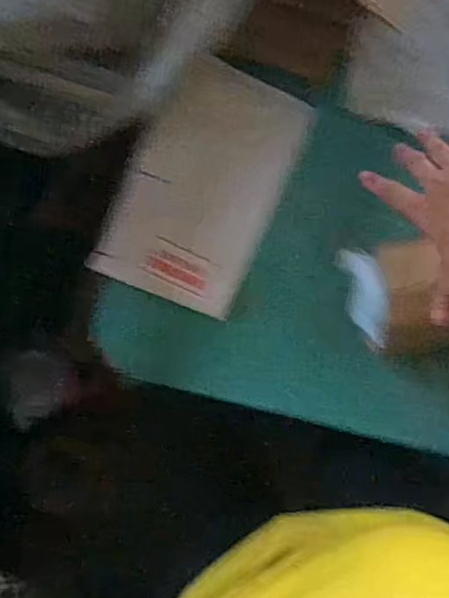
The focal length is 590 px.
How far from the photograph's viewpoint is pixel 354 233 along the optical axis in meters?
0.587

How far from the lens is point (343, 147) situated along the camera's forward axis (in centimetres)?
57.5

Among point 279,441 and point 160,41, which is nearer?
point 160,41

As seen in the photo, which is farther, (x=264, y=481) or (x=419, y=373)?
(x=264, y=481)

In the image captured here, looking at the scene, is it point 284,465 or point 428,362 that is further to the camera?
point 284,465

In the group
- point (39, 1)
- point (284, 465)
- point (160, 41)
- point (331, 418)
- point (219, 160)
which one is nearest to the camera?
point (39, 1)

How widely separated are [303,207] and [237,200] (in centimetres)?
6.8

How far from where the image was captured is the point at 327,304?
61.1cm

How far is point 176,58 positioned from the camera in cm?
49.0

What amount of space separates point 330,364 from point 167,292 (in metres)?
0.188

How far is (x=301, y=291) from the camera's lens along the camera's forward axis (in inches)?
23.93

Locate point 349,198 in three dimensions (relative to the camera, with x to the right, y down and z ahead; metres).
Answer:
(0.126, -0.100, 0.584)

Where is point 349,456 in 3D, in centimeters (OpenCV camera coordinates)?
(15.4, 19.3, 72.4)

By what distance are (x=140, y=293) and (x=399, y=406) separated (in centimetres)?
29.5

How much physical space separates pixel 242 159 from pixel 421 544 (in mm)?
408

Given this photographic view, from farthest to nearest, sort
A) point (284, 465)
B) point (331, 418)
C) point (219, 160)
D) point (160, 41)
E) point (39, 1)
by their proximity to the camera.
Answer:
point (284, 465) > point (331, 418) > point (219, 160) > point (160, 41) > point (39, 1)

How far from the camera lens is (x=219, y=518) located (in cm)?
81.0

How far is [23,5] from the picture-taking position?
0.425 metres

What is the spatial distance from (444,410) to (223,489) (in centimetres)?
33.9

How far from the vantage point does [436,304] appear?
0.468 meters

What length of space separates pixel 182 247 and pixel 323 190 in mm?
152

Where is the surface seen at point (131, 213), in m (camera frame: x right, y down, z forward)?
(-0.085, -0.079, 0.553)

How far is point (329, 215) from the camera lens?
1.944 feet
